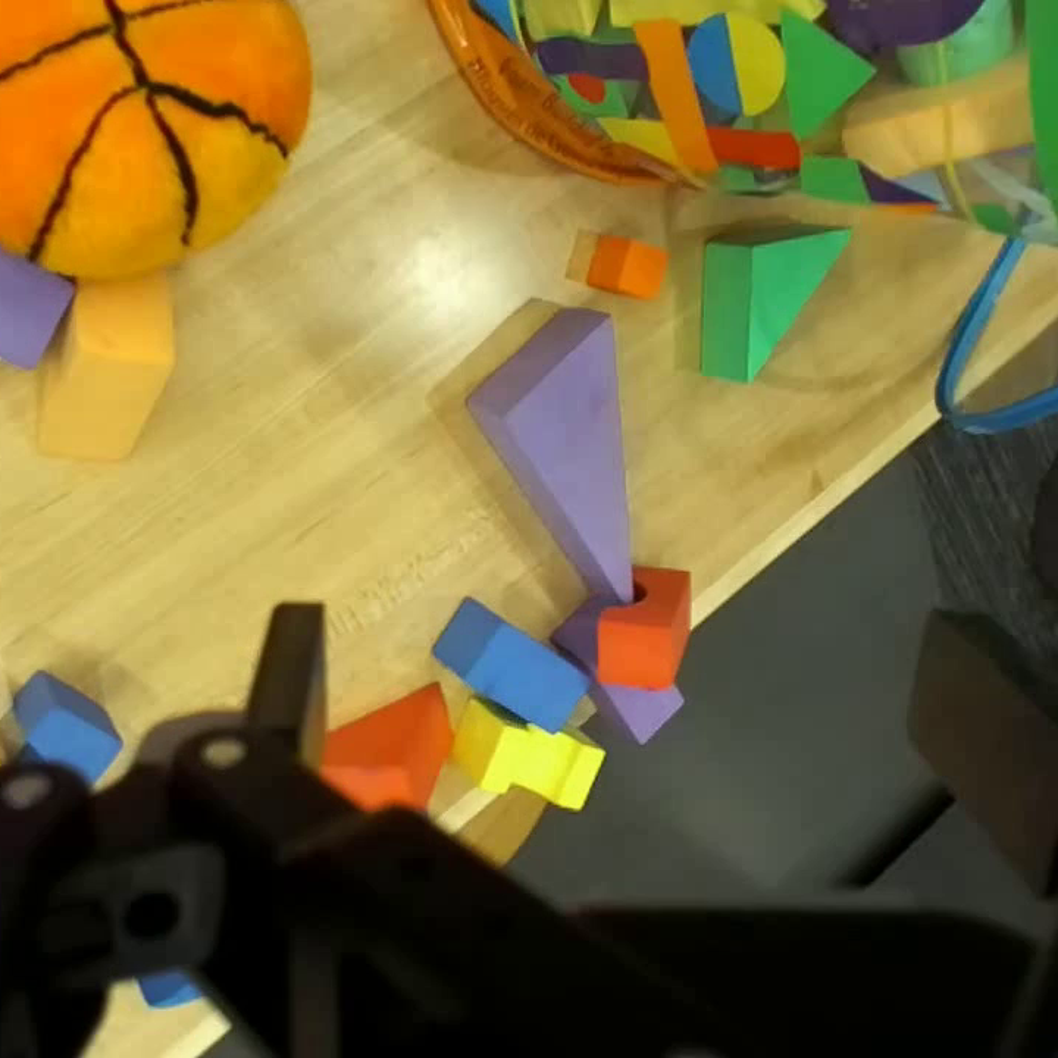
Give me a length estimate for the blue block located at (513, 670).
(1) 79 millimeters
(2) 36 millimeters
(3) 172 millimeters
(1)

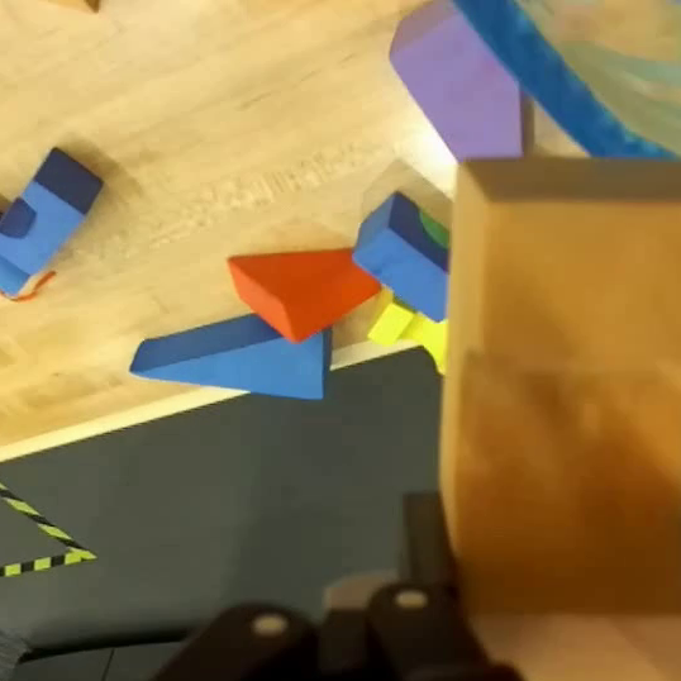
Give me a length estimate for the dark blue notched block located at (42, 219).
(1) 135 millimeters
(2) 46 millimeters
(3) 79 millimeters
(3)

